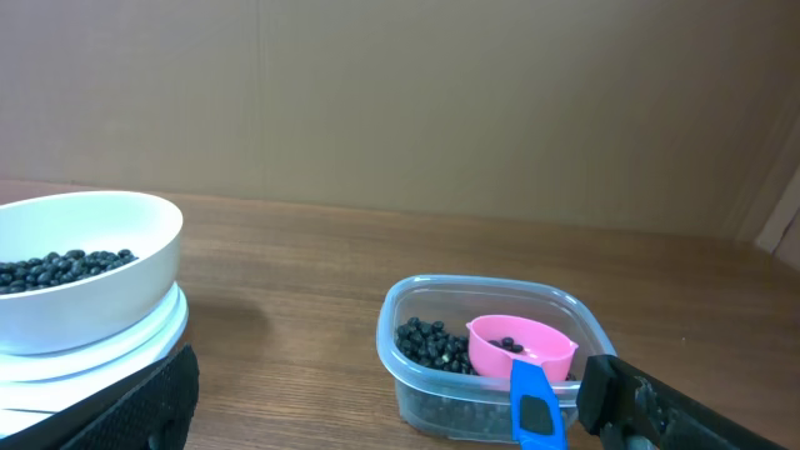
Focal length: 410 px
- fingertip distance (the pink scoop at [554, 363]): 20.3cm
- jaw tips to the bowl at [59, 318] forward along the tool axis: 13.2cm
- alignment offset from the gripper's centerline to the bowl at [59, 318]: 21.2cm left; 8.7cm down
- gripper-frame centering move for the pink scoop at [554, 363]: 10.2cm right; 11.9cm down
